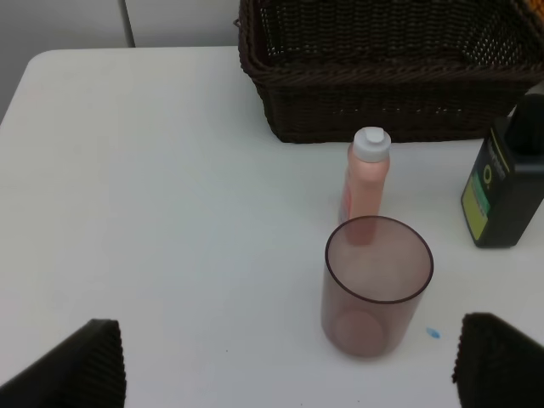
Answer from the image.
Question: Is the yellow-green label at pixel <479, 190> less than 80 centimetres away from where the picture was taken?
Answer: yes

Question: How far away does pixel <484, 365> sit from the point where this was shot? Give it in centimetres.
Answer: The estimated depth of pixel <484, 365> from the camera is 11.1 centimetres.

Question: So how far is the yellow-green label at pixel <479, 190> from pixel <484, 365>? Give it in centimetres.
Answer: The real-world distance between the yellow-green label at pixel <479, 190> and pixel <484, 365> is approximately 36.3 centimetres.

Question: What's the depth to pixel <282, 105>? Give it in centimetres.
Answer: The camera sees pixel <282, 105> at a depth of 49.5 centimetres.

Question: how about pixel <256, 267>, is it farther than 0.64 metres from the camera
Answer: no

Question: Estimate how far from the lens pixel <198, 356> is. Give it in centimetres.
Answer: From where the picture was taken, pixel <198, 356> is about 39.8 centimetres away.

